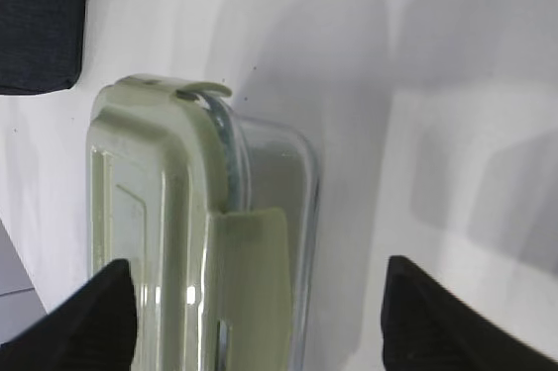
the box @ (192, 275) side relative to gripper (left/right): left
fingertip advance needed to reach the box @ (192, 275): 2.0 centimeters
